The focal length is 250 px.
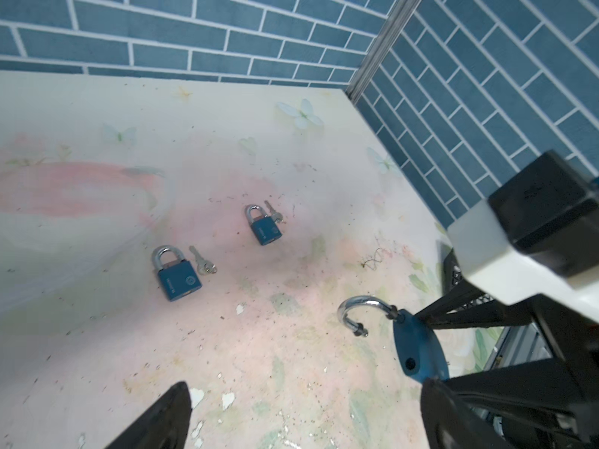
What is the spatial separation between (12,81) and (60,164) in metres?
0.133

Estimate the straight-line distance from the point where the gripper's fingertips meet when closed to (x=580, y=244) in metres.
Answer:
0.098

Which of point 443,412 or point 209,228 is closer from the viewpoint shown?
point 443,412

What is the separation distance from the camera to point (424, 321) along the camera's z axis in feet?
0.600

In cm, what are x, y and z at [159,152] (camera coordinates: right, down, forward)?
(-20.9, -9.9, 38.8)

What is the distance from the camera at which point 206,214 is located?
36.8cm

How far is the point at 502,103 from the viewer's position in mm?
546

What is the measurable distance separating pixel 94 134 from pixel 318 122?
1.392 ft

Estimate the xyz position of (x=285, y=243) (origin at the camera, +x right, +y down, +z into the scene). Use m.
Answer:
(-0.022, 0.031, 0.401)

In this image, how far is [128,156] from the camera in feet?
1.195

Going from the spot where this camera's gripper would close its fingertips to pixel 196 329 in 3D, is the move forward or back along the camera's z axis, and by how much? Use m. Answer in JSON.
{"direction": "forward", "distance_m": 0.198}

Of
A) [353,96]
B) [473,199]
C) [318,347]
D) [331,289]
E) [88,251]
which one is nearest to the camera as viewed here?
[88,251]

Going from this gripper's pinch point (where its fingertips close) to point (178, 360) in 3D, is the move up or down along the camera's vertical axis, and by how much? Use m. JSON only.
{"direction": "down", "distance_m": 0.079}

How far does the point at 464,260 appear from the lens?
9.1cm

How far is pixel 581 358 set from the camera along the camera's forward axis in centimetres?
10.1

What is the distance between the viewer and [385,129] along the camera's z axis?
0.756m

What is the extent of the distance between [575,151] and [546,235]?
0.619 meters

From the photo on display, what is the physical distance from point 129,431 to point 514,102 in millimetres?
734

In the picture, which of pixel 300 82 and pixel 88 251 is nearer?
pixel 88 251

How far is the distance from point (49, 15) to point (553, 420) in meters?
0.590

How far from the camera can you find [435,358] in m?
0.161

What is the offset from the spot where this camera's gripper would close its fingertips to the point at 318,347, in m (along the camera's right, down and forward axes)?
(0.024, 0.101, 0.248)

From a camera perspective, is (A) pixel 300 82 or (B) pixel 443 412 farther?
(A) pixel 300 82

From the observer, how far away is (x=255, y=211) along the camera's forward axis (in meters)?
0.408

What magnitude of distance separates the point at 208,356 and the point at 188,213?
180mm

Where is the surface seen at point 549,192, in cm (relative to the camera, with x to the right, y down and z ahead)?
(7.6, -0.9, 7.6)

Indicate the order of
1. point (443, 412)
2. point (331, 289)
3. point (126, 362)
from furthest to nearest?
point (331, 289), point (126, 362), point (443, 412)
